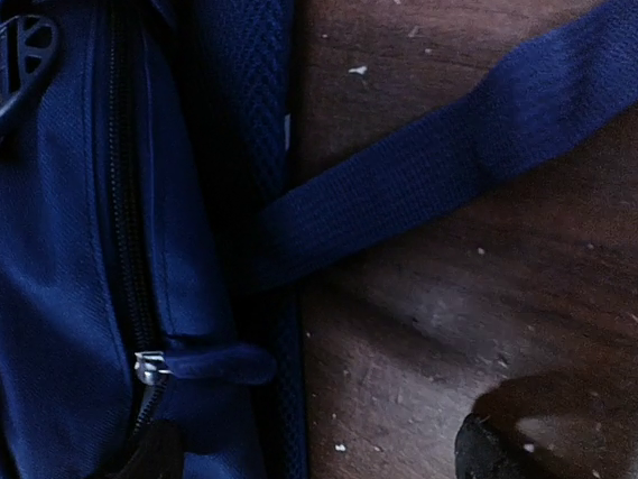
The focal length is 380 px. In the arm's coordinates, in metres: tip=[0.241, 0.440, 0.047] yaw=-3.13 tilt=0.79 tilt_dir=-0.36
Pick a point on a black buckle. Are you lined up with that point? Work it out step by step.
Black buckle: at (17, 57)
Going straight down, the gripper lands at: (382, 396)
Error right in the picture ≈ -0.069 m
Error up in the picture ≈ 0.112 m
Picture right, in the arm's axes = (cos(yaw), sin(yaw)) = (cos(-3.13), sin(-3.13)) = (-1.000, -0.012)
Picture up, in the arm's axes = (-sin(yaw), cos(yaw)) = (0.012, -1.000)
Move = error right * picture right + error up * picture up = -0.069 * (-1.000, -0.012) + 0.112 * (0.012, -1.000) = (0.070, -0.111) m
Target = tip + move = (0.241, 0.440) + (0.070, -0.111) = (0.311, 0.329) m
Length of the move = sqrt(0.070^2 + (-0.111)^2) = 0.131 m
Lined up (within 0.02 m)? 0.131 >= 0.02, so no
